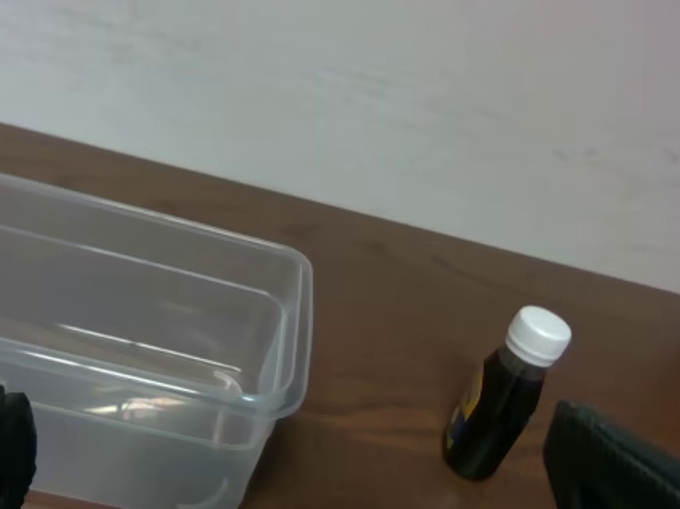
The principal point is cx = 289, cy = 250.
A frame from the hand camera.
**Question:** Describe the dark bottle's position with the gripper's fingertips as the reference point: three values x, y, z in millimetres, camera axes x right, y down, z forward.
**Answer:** (118, 58, 201)

